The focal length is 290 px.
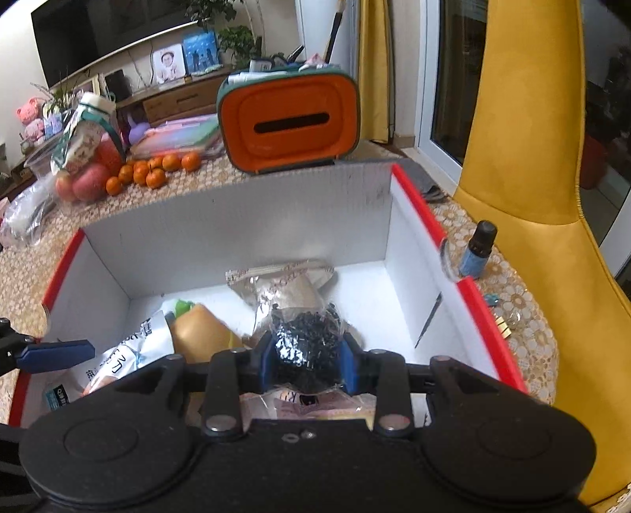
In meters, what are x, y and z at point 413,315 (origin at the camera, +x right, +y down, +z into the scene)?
(0.082, 0.035, 0.220)

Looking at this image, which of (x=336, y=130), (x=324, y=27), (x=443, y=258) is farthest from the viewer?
(x=324, y=27)

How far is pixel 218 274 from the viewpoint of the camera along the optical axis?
27.4 centimetres

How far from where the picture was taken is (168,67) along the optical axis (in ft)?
4.48

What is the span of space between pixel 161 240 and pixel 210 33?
1809 millimetres

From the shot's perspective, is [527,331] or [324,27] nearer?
[527,331]

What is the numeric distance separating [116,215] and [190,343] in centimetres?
13.4

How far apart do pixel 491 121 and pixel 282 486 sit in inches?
15.95

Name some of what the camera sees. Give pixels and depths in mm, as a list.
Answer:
- open red-edged box (418, 213): 179 mm
- silver snack bag (284, 282): 224 mm
- orange-yellow pack (201, 332): 173 mm

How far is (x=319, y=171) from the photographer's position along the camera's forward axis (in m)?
0.21

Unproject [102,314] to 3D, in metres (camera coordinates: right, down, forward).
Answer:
(-0.193, 0.042, 0.225)

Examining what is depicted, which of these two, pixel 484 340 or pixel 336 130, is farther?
pixel 336 130

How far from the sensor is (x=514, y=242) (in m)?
0.30

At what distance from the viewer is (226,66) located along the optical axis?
1391 millimetres

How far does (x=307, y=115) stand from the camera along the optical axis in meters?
0.35

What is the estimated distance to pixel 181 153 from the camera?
47.0 centimetres

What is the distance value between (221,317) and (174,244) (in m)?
0.08

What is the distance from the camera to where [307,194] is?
0.23 meters
